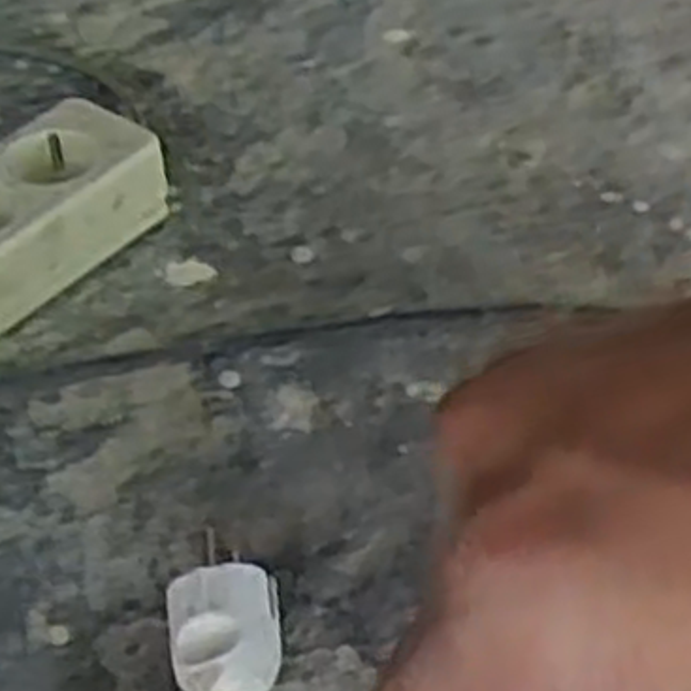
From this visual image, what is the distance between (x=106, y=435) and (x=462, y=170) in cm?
21.9

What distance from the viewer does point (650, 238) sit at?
1.996 feet

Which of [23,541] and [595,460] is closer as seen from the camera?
[595,460]

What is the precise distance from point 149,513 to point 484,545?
345 millimetres

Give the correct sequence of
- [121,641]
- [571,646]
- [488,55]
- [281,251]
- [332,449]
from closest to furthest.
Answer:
1. [571,646]
2. [121,641]
3. [332,449]
4. [281,251]
5. [488,55]

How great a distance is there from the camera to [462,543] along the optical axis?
177 millimetres

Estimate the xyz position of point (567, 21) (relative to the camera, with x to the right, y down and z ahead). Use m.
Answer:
(0.115, -0.167, 0.725)

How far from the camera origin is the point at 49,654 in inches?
18.43

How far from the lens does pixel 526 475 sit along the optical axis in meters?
0.181

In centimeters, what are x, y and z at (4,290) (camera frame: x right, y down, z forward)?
(-13.4, -2.1, 55.7)

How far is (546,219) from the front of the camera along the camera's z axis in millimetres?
620

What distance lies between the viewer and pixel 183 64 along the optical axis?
70.9 cm

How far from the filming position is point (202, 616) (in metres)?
0.442

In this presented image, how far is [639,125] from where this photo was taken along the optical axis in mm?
663

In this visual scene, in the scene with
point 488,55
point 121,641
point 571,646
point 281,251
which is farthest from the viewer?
point 488,55

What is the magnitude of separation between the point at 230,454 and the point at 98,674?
3.97 inches

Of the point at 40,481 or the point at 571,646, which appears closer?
the point at 571,646

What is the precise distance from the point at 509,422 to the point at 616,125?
50.2 centimetres

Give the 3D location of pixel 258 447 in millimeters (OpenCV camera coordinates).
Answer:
(-33, 39, 528)

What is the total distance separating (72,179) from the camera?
591 millimetres

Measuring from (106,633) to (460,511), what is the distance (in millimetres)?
318

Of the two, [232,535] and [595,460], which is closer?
[595,460]

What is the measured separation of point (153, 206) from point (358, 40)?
168 millimetres
